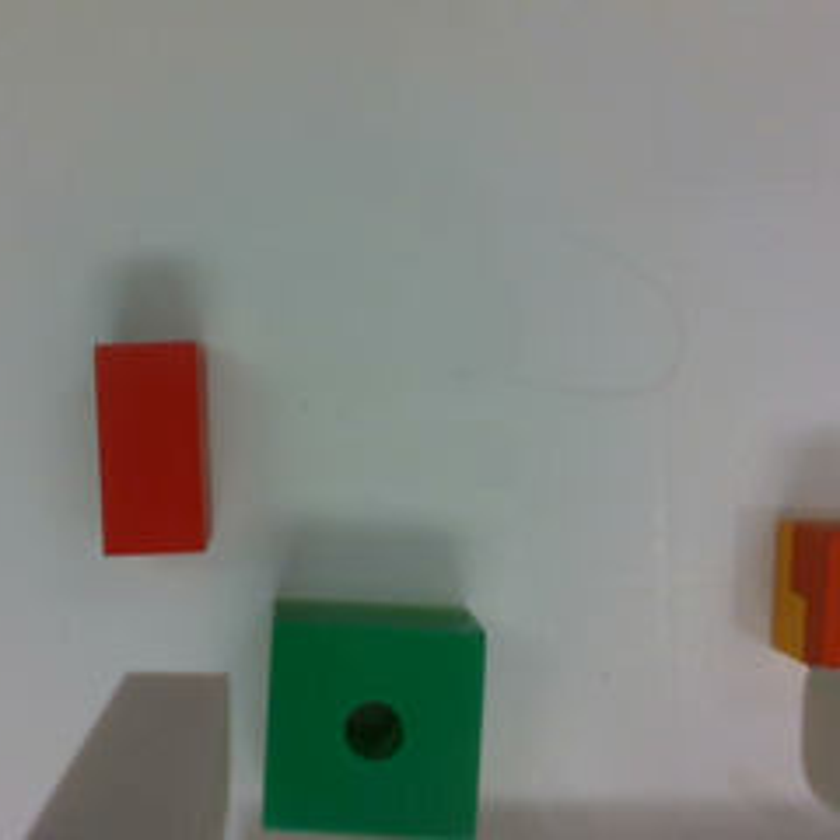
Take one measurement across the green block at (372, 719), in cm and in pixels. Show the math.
Real span ≈ 5.9 cm
Edges: (272, 714), (482, 725)
Span in the image = sqrt((482 - 272)^2 + (725 - 714)^2) = 210 px
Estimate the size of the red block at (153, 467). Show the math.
Real span ≈ 5.8 cm
Edges: (149, 343), (157, 549)
Span in the image = sqrt((157 - 149)^2 + (549 - 343)^2) = 206 px
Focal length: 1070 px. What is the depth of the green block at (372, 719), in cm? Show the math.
Distance = focal length * real span / span in the image = 1070 * 5.9 / 210 = 30.1 cm
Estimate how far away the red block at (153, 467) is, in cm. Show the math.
Distance = focal length * real span / span in the image = 1070 * 5.8 / 206 = 30.1 cm
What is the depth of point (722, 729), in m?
0.330
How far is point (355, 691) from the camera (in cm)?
30.3
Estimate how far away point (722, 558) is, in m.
0.327
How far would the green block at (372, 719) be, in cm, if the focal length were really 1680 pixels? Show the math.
Distance = focal length * real span / span in the image = 1680 * 5.9 / 210 = 47.2 cm
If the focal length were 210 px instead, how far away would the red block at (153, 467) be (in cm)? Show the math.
Distance = focal length * real span / span in the image = 210 * 5.8 / 206 = 5.9 cm
